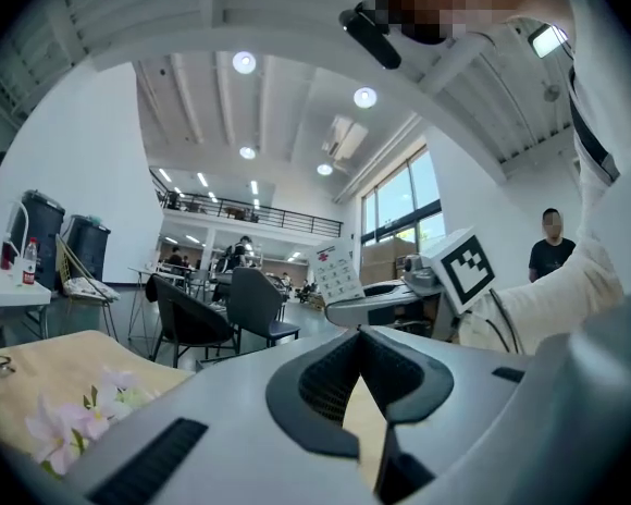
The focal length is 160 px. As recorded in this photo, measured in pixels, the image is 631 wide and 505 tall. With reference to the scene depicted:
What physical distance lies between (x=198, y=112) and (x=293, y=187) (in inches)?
177.86

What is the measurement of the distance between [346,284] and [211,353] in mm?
1650

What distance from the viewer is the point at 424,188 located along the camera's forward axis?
11.087 ft

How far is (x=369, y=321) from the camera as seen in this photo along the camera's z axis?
0.555ft

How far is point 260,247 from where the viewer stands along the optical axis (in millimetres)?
6242

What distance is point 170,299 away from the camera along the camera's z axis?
598mm

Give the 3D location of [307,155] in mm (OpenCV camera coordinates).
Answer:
(-308, -3800, 5797)

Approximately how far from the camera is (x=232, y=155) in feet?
18.300

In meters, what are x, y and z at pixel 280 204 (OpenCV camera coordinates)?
(-1.361, -1.867, 6.075)

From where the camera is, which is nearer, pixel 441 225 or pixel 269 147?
pixel 441 225

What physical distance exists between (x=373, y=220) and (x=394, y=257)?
11.964 ft

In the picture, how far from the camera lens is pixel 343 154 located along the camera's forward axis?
4.738m

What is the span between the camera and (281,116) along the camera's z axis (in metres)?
4.343

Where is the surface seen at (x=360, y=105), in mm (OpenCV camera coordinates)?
(1066, -3403, 2934)

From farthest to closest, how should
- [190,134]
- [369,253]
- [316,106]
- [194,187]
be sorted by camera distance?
[194,187] > [190,134] > [316,106] > [369,253]

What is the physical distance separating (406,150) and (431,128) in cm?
90.4

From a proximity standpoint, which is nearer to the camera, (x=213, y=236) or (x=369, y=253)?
(x=369, y=253)

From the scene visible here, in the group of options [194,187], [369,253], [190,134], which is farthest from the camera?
[194,187]

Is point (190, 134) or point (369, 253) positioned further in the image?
point (190, 134)

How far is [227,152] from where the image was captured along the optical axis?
18.110ft

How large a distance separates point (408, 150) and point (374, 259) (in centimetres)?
342.7

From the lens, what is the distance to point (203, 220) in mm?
5065

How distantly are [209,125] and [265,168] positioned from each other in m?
2.759
